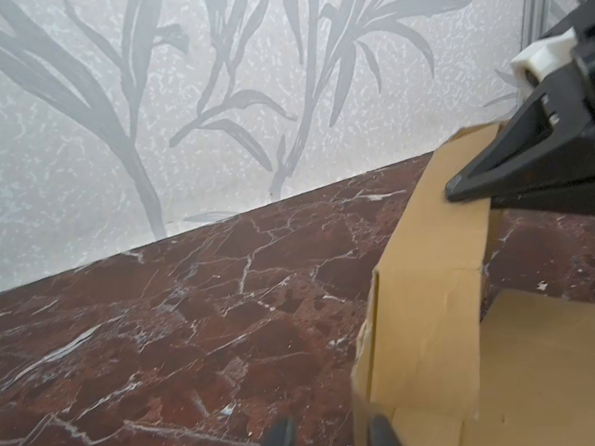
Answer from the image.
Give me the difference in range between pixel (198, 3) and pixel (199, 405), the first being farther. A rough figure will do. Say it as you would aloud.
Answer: twenty-three centimetres
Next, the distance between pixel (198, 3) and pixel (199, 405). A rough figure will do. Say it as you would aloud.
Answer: fifty-one centimetres
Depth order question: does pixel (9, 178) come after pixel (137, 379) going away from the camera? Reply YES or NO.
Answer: YES
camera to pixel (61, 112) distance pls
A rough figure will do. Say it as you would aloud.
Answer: fifty-seven centimetres
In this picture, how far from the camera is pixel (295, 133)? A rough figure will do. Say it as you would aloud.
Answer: sixty-nine centimetres
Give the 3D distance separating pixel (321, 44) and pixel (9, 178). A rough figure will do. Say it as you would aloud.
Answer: fifty centimetres
